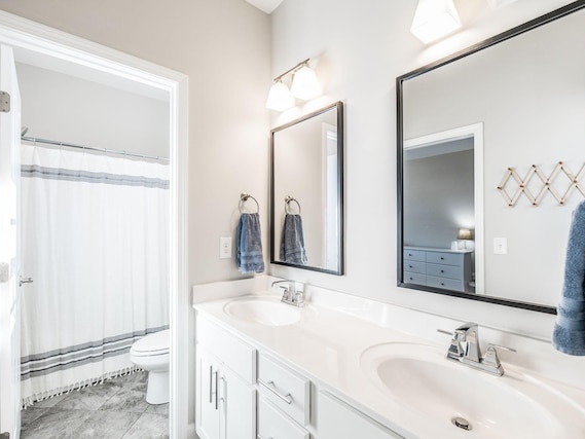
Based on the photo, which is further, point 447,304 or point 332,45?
point 332,45

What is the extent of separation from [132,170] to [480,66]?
100 inches

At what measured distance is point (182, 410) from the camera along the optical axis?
167 cm

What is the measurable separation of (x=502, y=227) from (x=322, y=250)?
2.78 ft

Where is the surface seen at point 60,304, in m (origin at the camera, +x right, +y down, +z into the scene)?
(-1.74, 0.64, 2.23)

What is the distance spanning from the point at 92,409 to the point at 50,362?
0.50 metres

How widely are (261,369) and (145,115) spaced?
270cm

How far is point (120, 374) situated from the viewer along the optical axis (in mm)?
2481

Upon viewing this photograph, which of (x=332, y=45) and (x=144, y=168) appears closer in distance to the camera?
(x=332, y=45)

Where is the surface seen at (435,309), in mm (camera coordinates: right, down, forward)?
(563, 357, 1202)

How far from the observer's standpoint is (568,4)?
91 centimetres

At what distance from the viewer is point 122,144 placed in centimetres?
278

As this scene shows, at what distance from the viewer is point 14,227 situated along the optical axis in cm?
159

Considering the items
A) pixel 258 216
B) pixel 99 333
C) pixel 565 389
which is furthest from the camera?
pixel 99 333

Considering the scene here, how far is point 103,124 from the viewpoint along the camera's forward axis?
8.77ft

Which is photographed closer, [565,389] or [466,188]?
[565,389]

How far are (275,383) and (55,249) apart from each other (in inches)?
81.7

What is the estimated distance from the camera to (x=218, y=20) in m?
1.82

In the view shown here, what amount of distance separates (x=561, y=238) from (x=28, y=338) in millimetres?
3014

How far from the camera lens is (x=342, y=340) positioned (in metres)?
1.18

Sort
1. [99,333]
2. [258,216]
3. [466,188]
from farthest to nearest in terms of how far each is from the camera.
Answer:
[99,333] → [258,216] → [466,188]

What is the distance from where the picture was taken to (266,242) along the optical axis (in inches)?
79.1

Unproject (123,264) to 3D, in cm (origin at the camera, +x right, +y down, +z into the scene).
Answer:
(-143, 38, 254)
